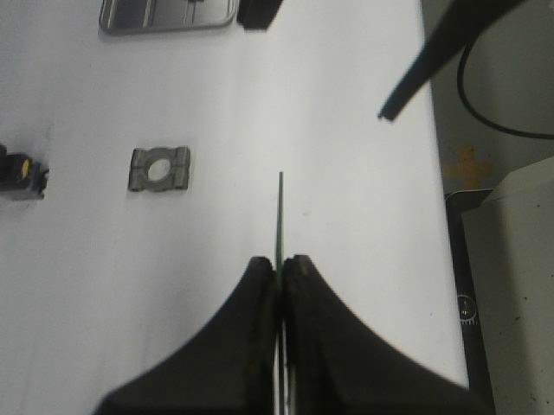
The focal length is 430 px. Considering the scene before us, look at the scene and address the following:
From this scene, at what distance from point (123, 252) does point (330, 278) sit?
17.6 centimetres

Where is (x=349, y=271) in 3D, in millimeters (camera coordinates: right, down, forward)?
(57, 65, 339)

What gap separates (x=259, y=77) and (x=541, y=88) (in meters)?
1.062

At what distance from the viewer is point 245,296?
9.0cm

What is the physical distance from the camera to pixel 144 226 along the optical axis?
0.372 m

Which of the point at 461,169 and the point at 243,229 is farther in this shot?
the point at 461,169

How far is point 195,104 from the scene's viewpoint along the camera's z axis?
1.346 feet

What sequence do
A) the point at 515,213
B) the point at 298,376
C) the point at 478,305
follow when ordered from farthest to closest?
the point at 478,305 → the point at 515,213 → the point at 298,376

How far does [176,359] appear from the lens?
67 mm

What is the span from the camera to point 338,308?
85mm

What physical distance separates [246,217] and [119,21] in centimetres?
26.0

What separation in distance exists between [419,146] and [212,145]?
0.183 metres

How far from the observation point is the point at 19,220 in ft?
1.266

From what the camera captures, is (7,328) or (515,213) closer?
(7,328)

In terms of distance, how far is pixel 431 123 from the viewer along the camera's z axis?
0.373 meters

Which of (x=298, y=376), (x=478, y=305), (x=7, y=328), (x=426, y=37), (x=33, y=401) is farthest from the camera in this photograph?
(x=478, y=305)

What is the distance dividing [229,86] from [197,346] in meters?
0.365

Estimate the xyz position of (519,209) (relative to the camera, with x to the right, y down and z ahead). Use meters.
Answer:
(0.416, 0.034, 0.741)

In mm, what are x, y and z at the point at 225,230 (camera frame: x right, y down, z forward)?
(-44, 34, 363)

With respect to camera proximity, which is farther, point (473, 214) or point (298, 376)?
point (473, 214)

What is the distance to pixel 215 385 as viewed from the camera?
58mm

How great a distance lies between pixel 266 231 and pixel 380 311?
11.0 cm

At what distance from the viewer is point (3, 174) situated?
1.167 ft
